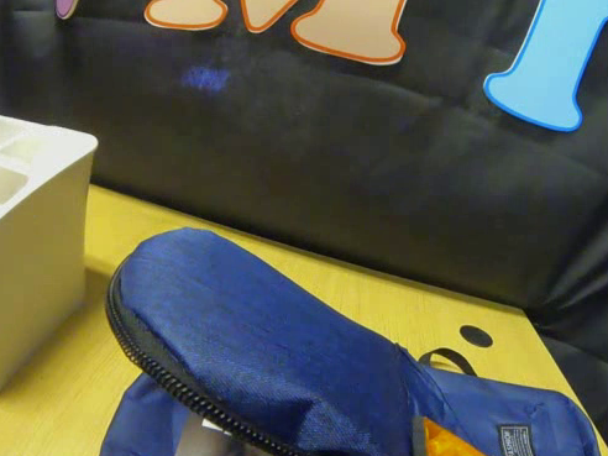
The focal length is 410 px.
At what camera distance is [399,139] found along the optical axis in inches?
19.62

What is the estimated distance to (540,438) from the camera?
235 mm

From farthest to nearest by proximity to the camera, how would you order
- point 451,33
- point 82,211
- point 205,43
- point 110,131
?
point 110,131 → point 205,43 → point 451,33 → point 82,211

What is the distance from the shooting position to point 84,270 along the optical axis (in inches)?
16.24

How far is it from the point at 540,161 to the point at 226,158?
0.441 metres

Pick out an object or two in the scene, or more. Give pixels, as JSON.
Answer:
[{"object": "blue schoolbag", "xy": [260, 345]}]

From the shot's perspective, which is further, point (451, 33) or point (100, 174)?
point (100, 174)

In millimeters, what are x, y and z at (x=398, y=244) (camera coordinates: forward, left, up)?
(560, -136, -26)

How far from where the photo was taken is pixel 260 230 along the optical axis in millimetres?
590

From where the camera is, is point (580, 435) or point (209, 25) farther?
point (209, 25)

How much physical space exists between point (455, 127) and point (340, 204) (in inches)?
7.76

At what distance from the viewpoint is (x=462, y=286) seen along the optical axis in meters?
0.570

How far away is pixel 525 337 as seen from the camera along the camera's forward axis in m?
0.498

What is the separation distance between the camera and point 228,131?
533mm

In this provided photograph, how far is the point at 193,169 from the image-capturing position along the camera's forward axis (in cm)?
56.6

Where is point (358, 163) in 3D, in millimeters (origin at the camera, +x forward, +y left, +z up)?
(522, -71, 98)

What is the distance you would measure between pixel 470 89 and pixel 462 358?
1.268ft

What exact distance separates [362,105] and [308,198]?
162mm
